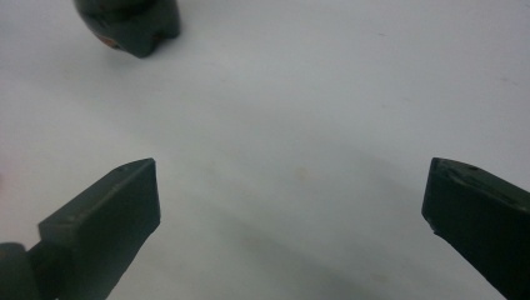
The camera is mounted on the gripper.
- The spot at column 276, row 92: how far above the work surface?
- 0.0 cm.
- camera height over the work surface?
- 13.2 cm.
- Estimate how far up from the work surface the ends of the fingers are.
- 2.9 cm.
